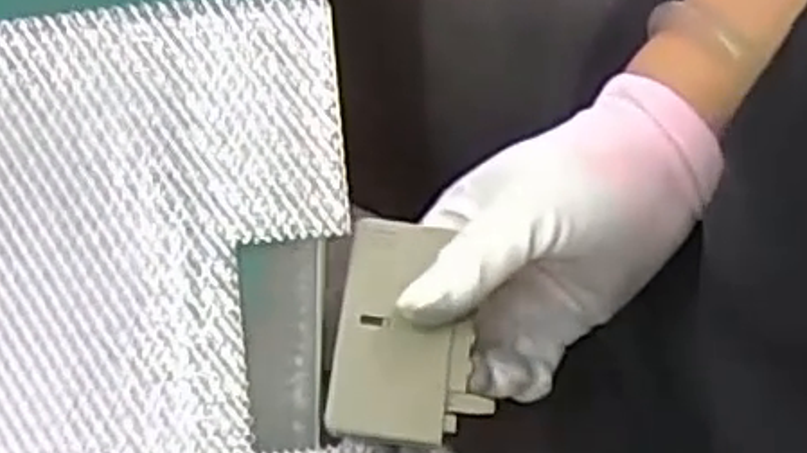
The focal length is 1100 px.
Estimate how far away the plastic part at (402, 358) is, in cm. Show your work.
Endpoints: (405, 223), (405, 446)
Physical span ~ 8.1 cm
Span in pixels = 446 - 223 = 223 px
Depth = focal length * physical span / span in pixels = 1100 * 8.1 / 223 = 40.0 cm
